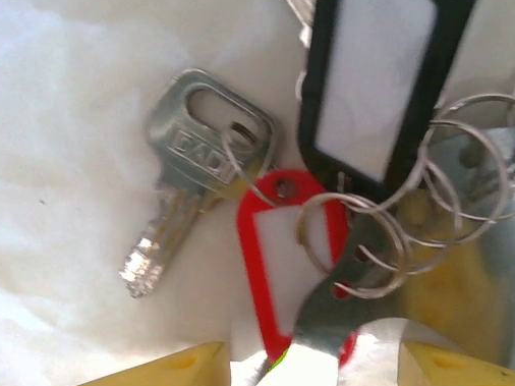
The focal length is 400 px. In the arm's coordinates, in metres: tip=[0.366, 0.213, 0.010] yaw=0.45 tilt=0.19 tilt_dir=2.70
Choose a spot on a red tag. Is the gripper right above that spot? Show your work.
Red tag: pixel (278, 267)
Where the gripper would land: (314, 361)
Offset right in the picture ~ -0.008 m
Offset up in the picture ~ 0.025 m
Picture right, in the arm's axes = (cos(yaw), sin(yaw)) = (cos(0.45), sin(0.45)) = (0.900, 0.435)
Picture up, in the arm's axes = (-sin(yaw), cos(yaw)) = (-0.435, 0.900)
Move = offset right * picture right + offset up * picture up = -0.008 * (0.900, 0.435) + 0.025 * (-0.435, 0.900) = (-0.018, 0.019) m
Goal = tip + move = (0.366, 0.213) + (-0.018, 0.019) = (0.348, 0.232) m
Distance to move = sqrt((-0.018)**2 + 0.019**2) = 0.026 m
Lined up (within 0.02 m)? 0.026 >= 0.02, so no
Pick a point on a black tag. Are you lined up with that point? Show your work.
Black tag: pixel (389, 63)
Where the gripper would land: (314, 361)
Offset right in the picture ~ 0.013 m
Offset up in the picture ~ 0.065 m
Picture right, in the arm's axes = (cos(yaw), sin(yaw)) = (cos(0.45), sin(0.45)) = (0.900, 0.435)
Picture up, in the arm's axes = (-sin(yaw), cos(yaw)) = (-0.435, 0.900)
Move = offset right * picture right + offset up * picture up = 0.013 * (0.900, 0.435) + 0.065 * (-0.435, 0.900) = (-0.017, 0.064) m
Goal = tip + move = (0.366, 0.213) + (-0.017, 0.064) = (0.349, 0.277) m
Distance to move = sqrt((-0.017)**2 + 0.064**2) = 0.066 m
Lined up (within 0.02 m)? 0.066 >= 0.02, so no
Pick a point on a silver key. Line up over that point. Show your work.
Silver key: pixel (190, 160)
Where the gripper would land: (314, 361)
Offset right in the picture ~ -0.025 m
Offset up in the picture ~ 0.048 m
Picture right, in the arm's axes = (cos(yaw), sin(yaw)) = (cos(0.45), sin(0.45)) = (0.900, 0.435)
Picture up, in the arm's axes = (-sin(yaw), cos(yaw)) = (-0.435, 0.900)
Move = offset right * picture right + offset up * picture up = -0.025 * (0.900, 0.435) + 0.048 * (-0.435, 0.900) = (-0.043, 0.032) m
Goal = tip + move = (0.366, 0.213) + (-0.043, 0.032) = (0.323, 0.245) m
Distance to move = sqrt((-0.043)**2 + 0.032**2) = 0.054 m
Already lined up (within 0.02 m)? 0.054 >= 0.02, so no
